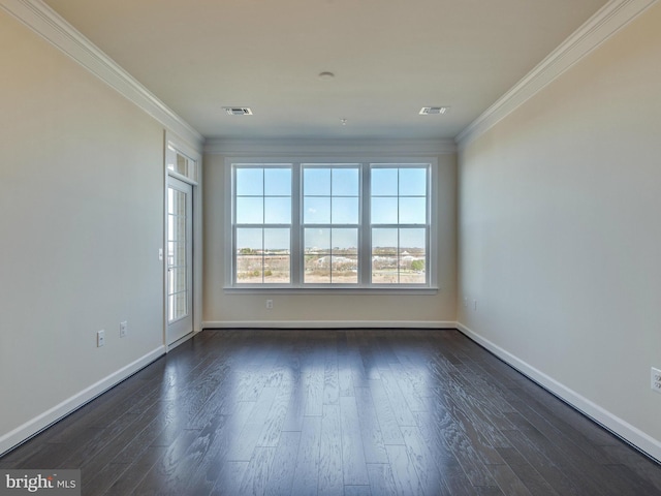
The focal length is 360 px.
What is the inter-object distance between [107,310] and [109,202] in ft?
2.91

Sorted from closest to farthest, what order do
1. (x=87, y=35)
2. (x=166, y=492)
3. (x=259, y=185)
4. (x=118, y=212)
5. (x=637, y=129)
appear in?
1. (x=166, y=492)
2. (x=637, y=129)
3. (x=87, y=35)
4. (x=118, y=212)
5. (x=259, y=185)

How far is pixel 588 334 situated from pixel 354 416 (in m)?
1.70

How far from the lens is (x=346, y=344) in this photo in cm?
425

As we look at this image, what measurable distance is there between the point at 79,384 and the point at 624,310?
12.0 feet

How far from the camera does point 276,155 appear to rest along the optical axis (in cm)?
501

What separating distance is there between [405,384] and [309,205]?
2849mm

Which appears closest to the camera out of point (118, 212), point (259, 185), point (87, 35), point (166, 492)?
point (166, 492)

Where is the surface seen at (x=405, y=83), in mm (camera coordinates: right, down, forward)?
(673, -1480, 3250)

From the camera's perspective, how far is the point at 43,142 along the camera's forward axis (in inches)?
90.0

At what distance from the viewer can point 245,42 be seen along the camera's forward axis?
2.61 m

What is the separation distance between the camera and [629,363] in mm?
2143

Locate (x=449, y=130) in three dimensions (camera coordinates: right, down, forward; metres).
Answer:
(1.53, -1.50, 4.63)

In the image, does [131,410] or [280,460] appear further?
[131,410]

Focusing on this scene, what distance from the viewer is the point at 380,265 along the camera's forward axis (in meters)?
5.08

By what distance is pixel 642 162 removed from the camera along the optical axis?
2062 mm

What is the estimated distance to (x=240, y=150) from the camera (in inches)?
196

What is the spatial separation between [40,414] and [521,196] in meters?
4.04

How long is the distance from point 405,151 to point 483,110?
4.16ft

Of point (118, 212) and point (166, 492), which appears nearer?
point (166, 492)

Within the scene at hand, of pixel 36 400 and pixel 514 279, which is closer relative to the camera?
pixel 36 400

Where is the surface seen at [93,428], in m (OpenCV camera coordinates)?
(-1.52, 1.15, 2.31)

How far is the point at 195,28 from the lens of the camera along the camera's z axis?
7.99 feet
